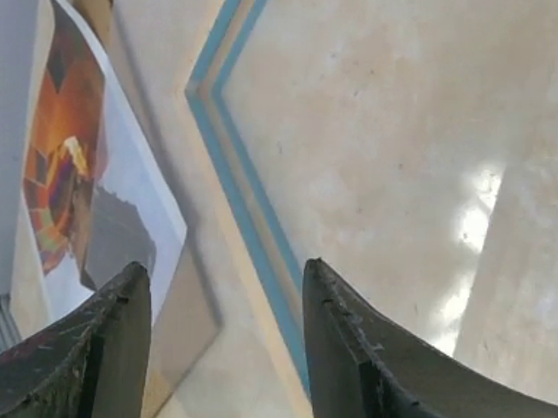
Query: What's the distance to the point at <191, 54> from the camera position?
Result: ~398 millimeters.
Query: Please compare the point at <317, 276> and the point at <518, 383> and say which is nearer to the camera.
Result: The point at <317, 276>.
Query: For this image, determine the depth of the point at <42, 55>.
Result: ~735 millimeters.
Query: Distance of the point at <192, 171> from the lens?
Result: ~391 millimeters.
Query: Tell me how far into the scene the point at <291, 341> sits, measured from the camera.
Result: ~293 millimeters.
Query: Find the distance between the point at <339, 394> and the camera.
Result: ~91 millimeters.
